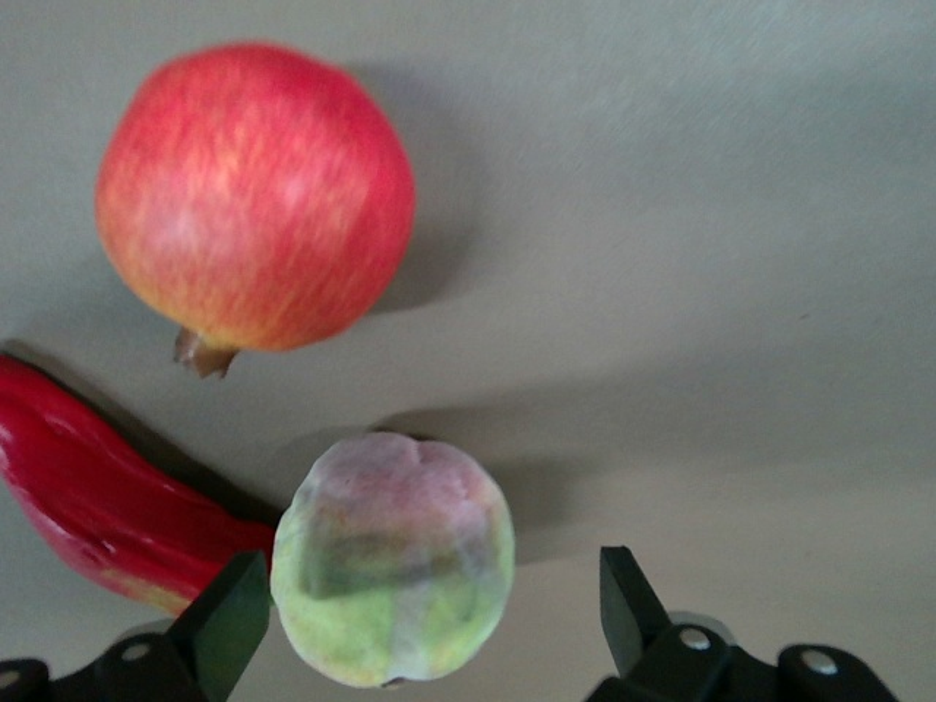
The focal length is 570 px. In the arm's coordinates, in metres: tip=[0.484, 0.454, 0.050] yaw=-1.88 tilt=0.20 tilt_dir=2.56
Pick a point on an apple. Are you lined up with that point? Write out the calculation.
Apple: at (391, 555)
Spot straight below the gripper: (434, 559)
Gap right in the picture ≈ -0.011 m
Gap up in the picture ≈ 0.010 m
Picture right, in the arm's axes = (cos(yaw), sin(yaw)) = (cos(-1.88), sin(-1.88)) = (-0.304, -0.953)
Picture up, in the arm's axes = (-sin(yaw), cos(yaw)) = (0.953, -0.304)
Move = gap right × picture right + gap up × picture up = -0.011 × (-0.304, -0.953) + 0.010 × (0.953, -0.304) = (0.013, 0.007) m
New position = tip + move = (0.484, 0.454) + (0.013, 0.007) = (0.497, 0.461) m
Length of the move = √(0.013² + 0.007²) = 0.015 m
Lined up (within 0.02 m)? 0.015 < 0.02, so yes
